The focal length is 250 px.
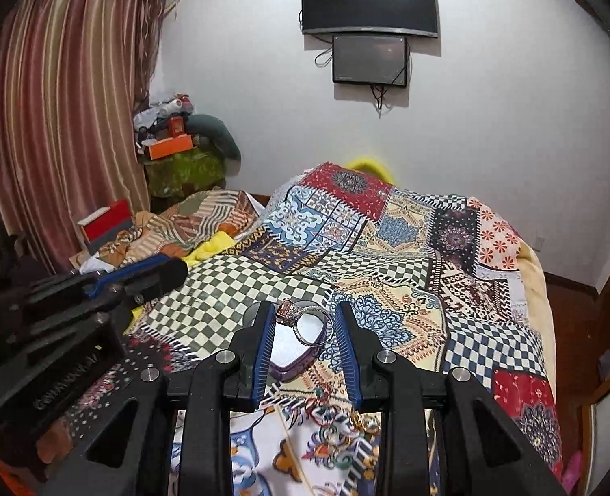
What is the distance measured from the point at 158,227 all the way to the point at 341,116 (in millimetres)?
1105

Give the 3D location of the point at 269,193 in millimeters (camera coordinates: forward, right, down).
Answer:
(1744, -248, -387)

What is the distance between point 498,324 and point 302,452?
0.350m

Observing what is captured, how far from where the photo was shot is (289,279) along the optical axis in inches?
14.78

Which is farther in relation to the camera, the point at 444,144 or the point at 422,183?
the point at 422,183

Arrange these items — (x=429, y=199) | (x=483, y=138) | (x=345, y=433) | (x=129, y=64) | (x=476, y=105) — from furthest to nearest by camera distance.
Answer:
(x=129, y=64)
(x=483, y=138)
(x=476, y=105)
(x=429, y=199)
(x=345, y=433)

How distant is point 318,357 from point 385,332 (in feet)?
0.304

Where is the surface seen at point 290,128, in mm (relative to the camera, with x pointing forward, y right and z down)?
(1428, -87, -735)

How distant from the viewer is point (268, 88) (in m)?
1.327

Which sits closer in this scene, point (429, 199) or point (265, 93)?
point (429, 199)

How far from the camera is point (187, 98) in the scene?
141.7 centimetres

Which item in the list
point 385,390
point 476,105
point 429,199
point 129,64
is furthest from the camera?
point 129,64

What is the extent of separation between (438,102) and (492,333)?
3.998 ft

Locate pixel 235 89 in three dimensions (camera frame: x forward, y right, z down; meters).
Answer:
(1.400, -0.460, -1.062)

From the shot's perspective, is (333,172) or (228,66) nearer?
(333,172)

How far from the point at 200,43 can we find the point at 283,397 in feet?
6.865

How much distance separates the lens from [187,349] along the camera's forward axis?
10.41 inches

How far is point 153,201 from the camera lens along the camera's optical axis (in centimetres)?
160.3

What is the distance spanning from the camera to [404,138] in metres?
1.196

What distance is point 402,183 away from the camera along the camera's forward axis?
134.2cm

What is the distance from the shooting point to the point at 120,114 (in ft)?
4.035

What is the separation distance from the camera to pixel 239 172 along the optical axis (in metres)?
1.754

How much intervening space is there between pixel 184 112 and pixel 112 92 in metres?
0.667
